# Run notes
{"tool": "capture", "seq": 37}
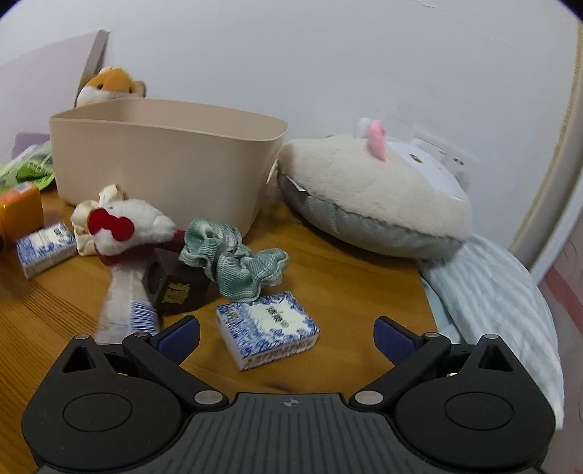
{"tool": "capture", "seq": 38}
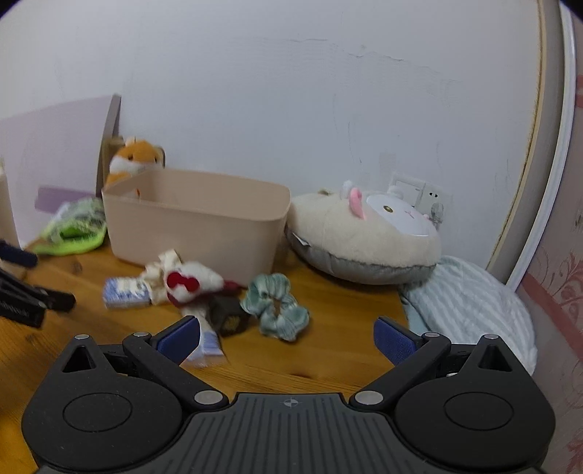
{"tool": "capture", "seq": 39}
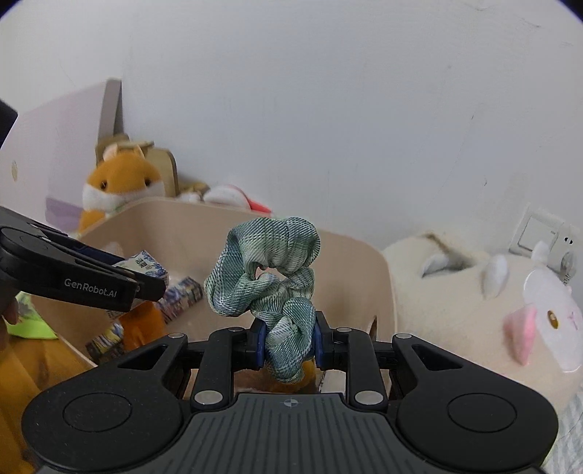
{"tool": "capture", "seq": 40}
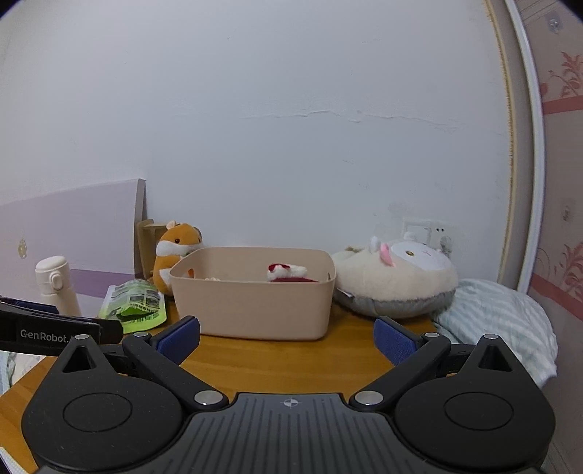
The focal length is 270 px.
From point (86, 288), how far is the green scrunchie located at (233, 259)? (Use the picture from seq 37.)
roughly 13.7 cm
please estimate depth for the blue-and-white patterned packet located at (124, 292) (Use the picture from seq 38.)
The depth is 30.9 cm.
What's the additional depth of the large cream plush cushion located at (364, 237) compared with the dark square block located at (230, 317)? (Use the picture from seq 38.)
My estimate is 9.3 cm.
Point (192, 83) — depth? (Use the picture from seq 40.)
Roughly 66.1 cm from the viewpoint.
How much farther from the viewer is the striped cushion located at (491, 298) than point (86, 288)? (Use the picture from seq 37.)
Just about 13.5 cm.
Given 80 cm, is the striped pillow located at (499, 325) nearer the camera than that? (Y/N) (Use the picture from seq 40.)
Y.
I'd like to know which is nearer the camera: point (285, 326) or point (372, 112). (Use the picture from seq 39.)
Should be point (285, 326).
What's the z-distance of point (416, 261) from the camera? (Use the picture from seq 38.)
Depth: 40.9 cm.
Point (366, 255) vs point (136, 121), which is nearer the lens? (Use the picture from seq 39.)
Point (366, 255), by the look of it.
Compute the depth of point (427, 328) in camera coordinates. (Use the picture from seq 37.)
Close to 25.8 cm.
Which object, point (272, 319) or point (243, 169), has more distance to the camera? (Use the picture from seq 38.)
Point (243, 169) is the more distant one.
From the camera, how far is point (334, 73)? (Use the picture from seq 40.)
Depth: 62.8 cm.
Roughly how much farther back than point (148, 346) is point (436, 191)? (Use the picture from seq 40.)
By about 61.8 cm.
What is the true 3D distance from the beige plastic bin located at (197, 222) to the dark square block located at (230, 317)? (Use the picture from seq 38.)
About 12.8 cm.
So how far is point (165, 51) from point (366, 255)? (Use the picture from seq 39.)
Approximately 49.1 cm.
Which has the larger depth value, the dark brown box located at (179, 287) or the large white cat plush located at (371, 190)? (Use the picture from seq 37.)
The farther one is the large white cat plush.
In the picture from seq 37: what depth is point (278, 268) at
Maybe 18.7 cm.
